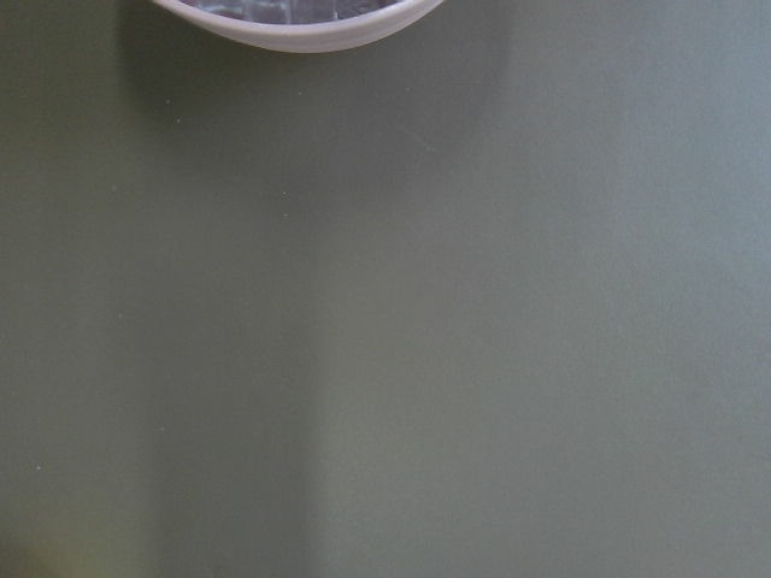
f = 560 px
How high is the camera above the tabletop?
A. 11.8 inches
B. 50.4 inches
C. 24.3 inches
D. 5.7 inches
A. 11.8 inches
